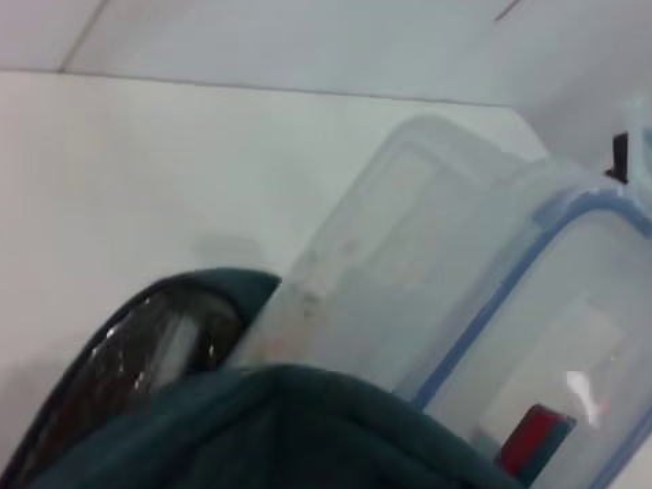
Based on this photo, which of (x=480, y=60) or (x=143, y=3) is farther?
(x=480, y=60)

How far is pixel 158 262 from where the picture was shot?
0.46 m

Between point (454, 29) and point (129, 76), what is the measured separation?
11.34 inches

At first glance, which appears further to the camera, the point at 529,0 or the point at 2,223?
the point at 529,0

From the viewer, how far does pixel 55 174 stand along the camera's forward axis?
456 mm

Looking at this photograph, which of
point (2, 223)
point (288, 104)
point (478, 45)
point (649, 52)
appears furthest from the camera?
point (649, 52)

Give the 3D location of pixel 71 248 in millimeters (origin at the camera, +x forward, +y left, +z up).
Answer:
(432, 129, -2)

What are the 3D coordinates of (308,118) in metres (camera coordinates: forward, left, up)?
(0.656, 0.013, 0.099)

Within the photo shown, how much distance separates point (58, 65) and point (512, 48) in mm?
450

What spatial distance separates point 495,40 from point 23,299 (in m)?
0.51

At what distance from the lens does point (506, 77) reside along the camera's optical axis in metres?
0.85

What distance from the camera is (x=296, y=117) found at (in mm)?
645

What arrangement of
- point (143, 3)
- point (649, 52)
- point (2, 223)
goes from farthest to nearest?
point (649, 52), point (143, 3), point (2, 223)

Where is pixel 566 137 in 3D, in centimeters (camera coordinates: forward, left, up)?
(115.5, -33.4, 14.9)

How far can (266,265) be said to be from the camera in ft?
1.71

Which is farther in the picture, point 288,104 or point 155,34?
point 288,104

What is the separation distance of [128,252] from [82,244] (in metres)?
0.03

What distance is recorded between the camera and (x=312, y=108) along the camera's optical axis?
2.193 feet

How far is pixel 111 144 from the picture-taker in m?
0.50

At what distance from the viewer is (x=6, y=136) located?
1.475 feet

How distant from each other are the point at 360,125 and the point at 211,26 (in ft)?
0.66

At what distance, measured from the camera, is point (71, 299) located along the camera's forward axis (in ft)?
1.35

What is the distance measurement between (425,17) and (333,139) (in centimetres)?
11.8
